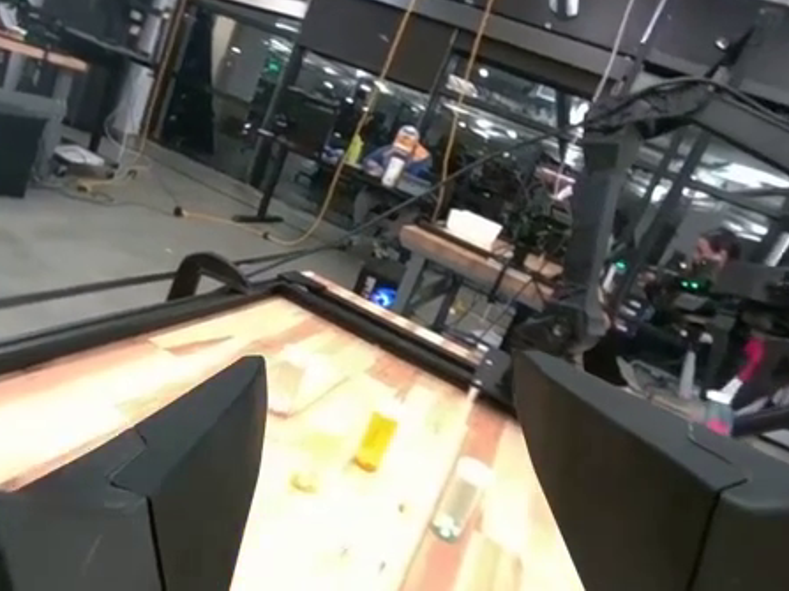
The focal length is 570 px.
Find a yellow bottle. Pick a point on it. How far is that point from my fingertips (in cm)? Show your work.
Where the fingertips would meet: at (388, 379), depth ≈ 11.0 cm
Yellow bottle: at (387, 415), depth ≈ 49.3 cm
Ahead = object depth - fingertip depth = 49.3 - 11.0 = 38.3 cm
Right of the fingertips ≈ 3.4 cm
Down from the fingertips ≈ 9.8 cm
Straight-line distance = √(ahead² + right² + down²) = √(38.3² + 3.4² + 9.8²) = 39.7 cm
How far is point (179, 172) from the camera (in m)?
4.384
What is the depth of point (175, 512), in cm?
6.4
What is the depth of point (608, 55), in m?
3.801
